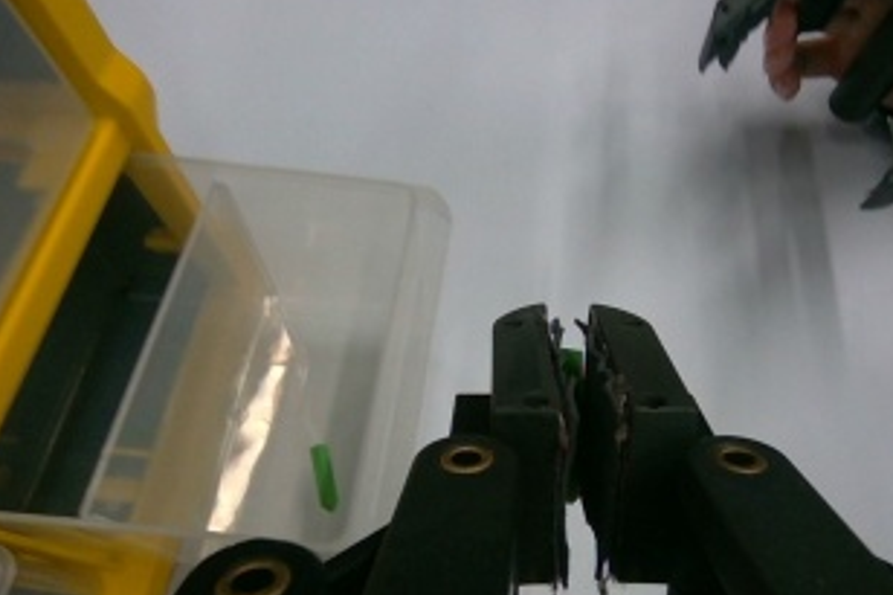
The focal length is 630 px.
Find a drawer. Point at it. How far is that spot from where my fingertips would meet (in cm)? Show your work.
Where the fingertips would meet: at (561, 382), depth ≈ 11.4 cm
Drawer: at (372, 282), depth ≈ 26.3 cm
Forward = object depth - fingertip depth = 26.3 - 11.4 = 14.9 cm
Right of the fingertips ≈ -6.6 cm
Down from the fingertips ≈ -3.1 cm
Total distance = √(forward² + right² + down²) = √(14.9² + (-6.6)² + (-3.1)²) = 16.6 cm
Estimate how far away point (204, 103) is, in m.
0.359
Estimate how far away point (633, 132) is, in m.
0.362
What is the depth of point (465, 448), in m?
0.077
